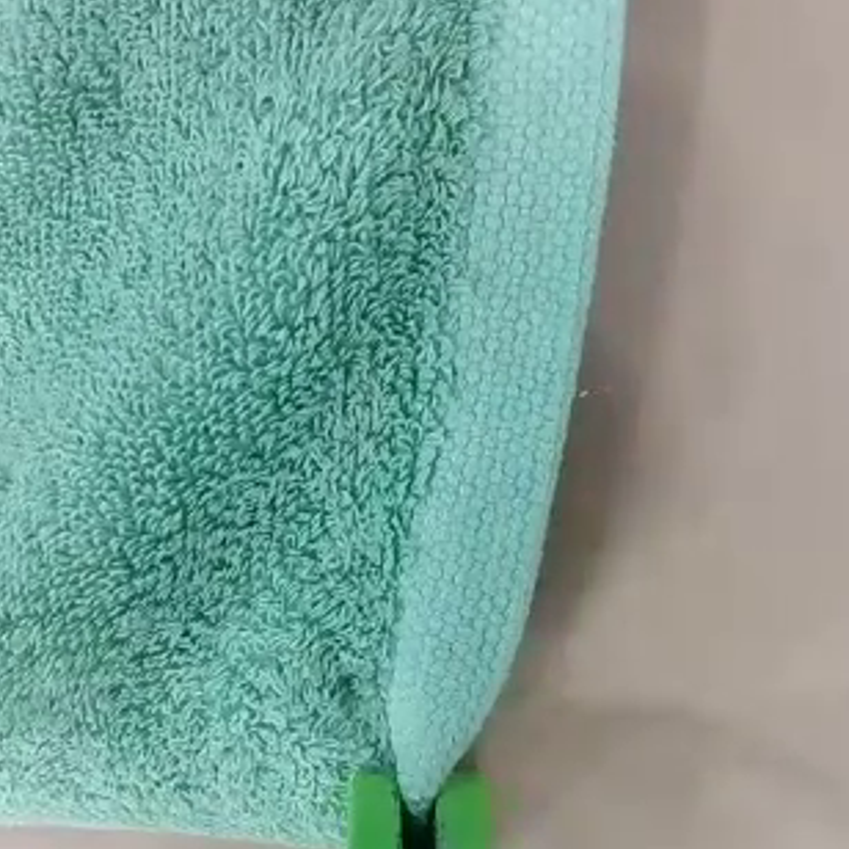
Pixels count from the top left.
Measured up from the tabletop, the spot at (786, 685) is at 0 centimetres.
